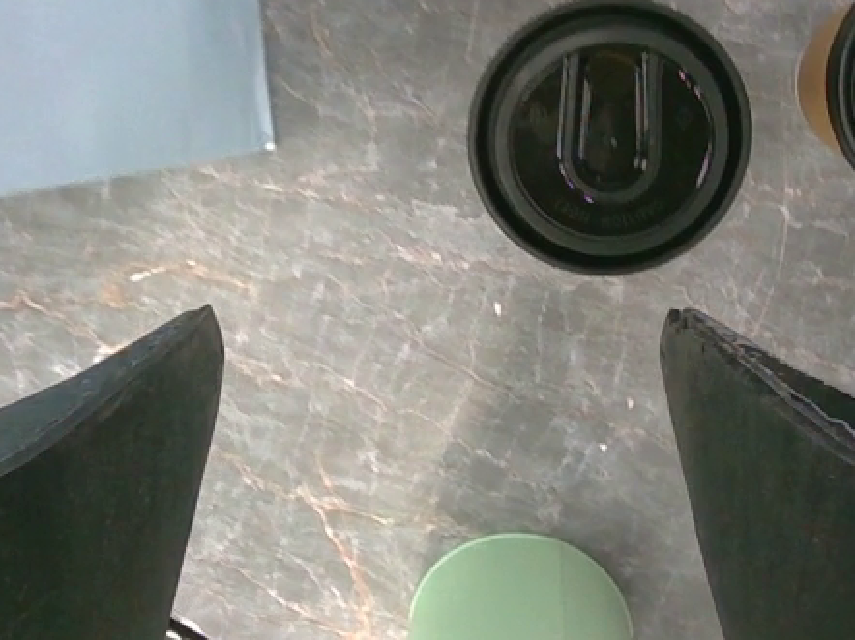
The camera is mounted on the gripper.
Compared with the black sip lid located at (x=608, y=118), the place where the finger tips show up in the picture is lower.
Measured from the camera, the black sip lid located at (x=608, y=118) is 10 inches away.
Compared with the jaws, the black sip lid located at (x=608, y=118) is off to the right.
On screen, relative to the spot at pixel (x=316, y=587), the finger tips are higher.
